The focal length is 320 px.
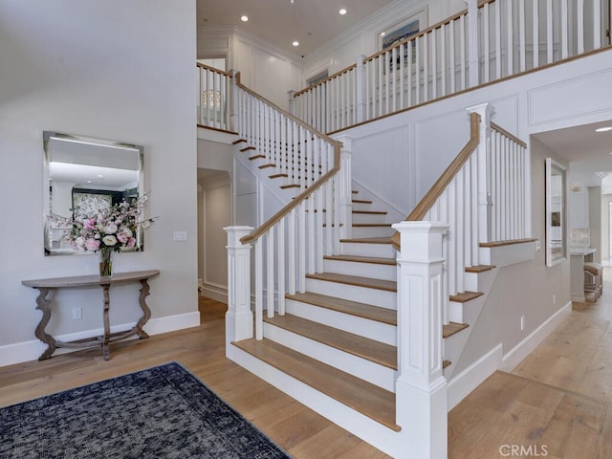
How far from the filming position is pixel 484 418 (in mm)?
1905

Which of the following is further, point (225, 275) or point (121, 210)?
point (225, 275)

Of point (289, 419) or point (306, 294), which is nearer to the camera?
point (289, 419)

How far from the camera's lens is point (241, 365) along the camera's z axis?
8.83 feet

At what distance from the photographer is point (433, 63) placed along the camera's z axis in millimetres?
3908

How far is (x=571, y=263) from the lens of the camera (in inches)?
207

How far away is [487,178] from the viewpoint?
7.82 feet

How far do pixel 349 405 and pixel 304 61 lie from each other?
737 cm

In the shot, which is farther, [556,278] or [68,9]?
[556,278]

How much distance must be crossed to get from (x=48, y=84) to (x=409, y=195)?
4043mm

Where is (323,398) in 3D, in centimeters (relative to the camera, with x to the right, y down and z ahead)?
(11, 103, 196)

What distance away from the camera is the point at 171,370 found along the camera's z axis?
8.70 feet

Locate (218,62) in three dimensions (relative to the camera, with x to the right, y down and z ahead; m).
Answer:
(-2.01, -3.83, 7.38)

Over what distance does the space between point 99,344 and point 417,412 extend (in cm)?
283

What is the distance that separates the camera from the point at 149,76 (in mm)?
3547

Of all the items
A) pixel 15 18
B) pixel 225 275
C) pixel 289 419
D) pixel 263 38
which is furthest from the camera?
pixel 263 38

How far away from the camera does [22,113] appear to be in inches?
113

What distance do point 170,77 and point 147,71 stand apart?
25 cm

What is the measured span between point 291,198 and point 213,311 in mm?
2017

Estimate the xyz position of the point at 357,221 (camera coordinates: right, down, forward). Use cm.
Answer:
(65, -10, 410)

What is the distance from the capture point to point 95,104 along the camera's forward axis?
3.21 meters

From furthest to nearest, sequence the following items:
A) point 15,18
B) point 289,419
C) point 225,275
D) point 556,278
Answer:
point 225,275 → point 556,278 → point 15,18 → point 289,419

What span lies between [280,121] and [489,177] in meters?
2.73
